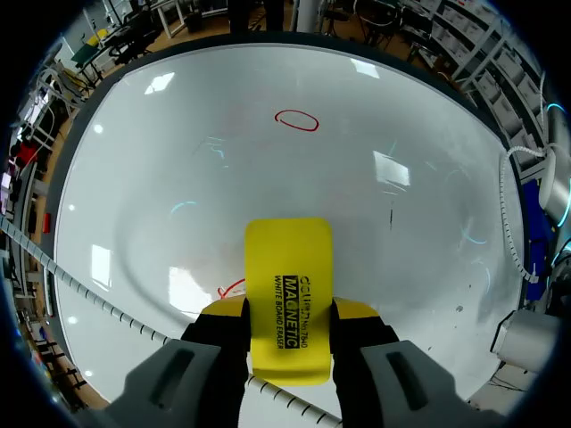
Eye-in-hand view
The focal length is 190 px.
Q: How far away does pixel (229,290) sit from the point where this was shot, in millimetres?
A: Close to 120 mm.
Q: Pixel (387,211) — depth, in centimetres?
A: Maybe 13.7 cm.
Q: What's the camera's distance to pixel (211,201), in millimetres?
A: Approximately 132 mm.
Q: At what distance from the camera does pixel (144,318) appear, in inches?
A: I'd estimate 4.3 in.
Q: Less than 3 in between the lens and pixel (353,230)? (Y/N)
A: N
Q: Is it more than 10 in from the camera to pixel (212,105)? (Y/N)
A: N
